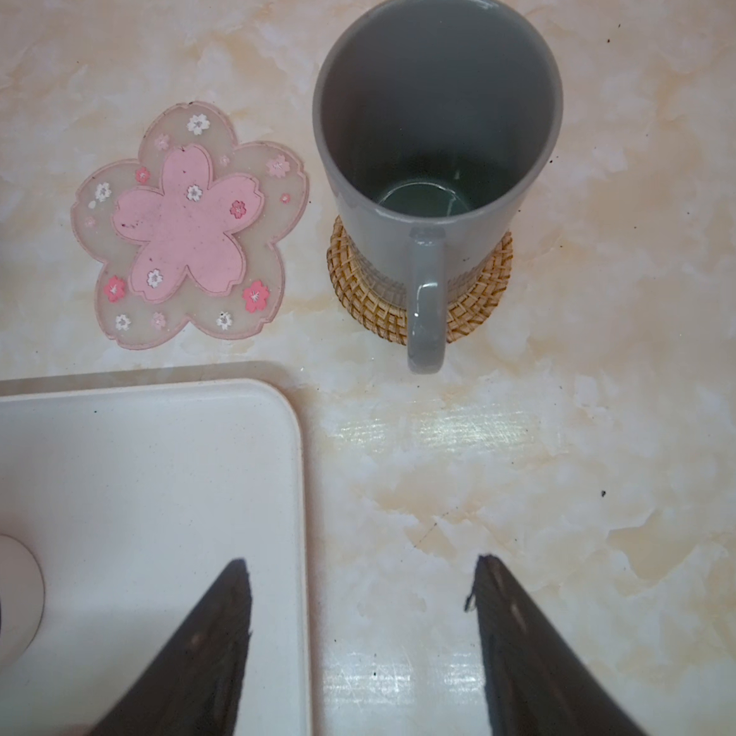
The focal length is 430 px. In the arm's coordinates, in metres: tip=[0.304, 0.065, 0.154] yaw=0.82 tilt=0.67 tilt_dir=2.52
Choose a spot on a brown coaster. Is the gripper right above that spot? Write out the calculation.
Brown coaster: at (379, 315)
Spot straight below the gripper: (382, 493)
Gap right in the image ≈ 0.000 m
Gap up in the image ≈ 0.093 m
Image right, in the arm's axes = (cos(yaw), sin(yaw)) = (cos(0.82), sin(0.82)) = (0.682, 0.731)
Image up, in the arm's axes = (-sin(yaw), cos(yaw)) = (-0.731, 0.682)
Move = gap right × image right + gap up × image up = 0.000 × (0.682, 0.731) + 0.093 × (-0.731, 0.682) = (-0.068, 0.063) m
New position = tip + move = (0.304, 0.065) + (-0.068, 0.063) = (0.236, 0.128) m
Distance to move = √((-0.068)² + 0.063²) = 0.093 m
Lined up (within 0.02 m)? 0.093 ≥ 0.02, so no
